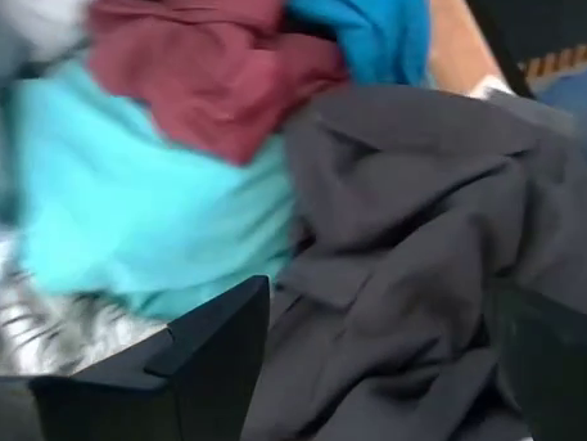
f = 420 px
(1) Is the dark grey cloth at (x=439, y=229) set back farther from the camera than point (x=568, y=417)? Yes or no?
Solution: yes
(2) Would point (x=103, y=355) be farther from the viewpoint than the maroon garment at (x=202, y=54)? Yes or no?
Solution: yes
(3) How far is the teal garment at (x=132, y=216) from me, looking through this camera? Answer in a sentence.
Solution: The camera is 24 centimeters from the teal garment at (x=132, y=216).
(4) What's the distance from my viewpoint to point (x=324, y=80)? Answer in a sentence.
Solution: The camera is 25 centimeters from point (x=324, y=80).
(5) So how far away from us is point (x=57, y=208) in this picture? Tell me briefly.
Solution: Roughly 24 centimeters from the viewpoint.
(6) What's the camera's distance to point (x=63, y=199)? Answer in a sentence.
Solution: It's 24 centimeters away.
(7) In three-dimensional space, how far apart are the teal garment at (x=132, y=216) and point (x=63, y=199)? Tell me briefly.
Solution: Around 4 centimeters, point to point.
